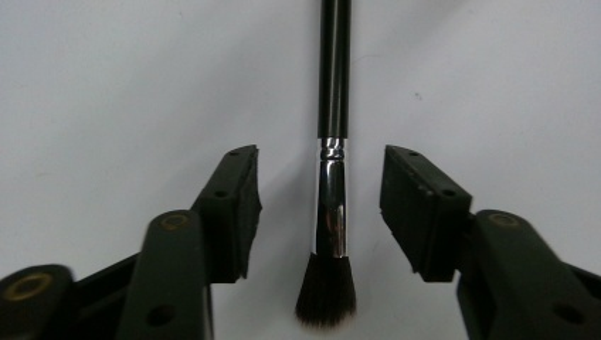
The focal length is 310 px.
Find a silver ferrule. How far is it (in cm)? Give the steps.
Pixel: (328, 241)
Opposite edges: (330, 138), (330, 255)
Size in pixels = 255 - 138 = 117 px
True size ≈ 4.5 cm
Depth = focal length × true size / size in pixels = 310 × 4.5 / 117 = 11.9 cm
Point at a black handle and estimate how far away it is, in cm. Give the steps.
Pixel: (328, 125)
Opposite edges: (321, 69), (348, 69)
Size in pixels = 348 - 321 = 27 px
True size ≈ 1.0 cm
Depth = focal length × true size / size in pixels = 310 × 1.0 / 27 = 11.5 cm
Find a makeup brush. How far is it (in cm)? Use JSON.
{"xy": [326, 303], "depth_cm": 12.0}
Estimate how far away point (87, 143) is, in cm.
13.1
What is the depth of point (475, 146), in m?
0.123
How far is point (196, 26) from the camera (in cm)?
12.6
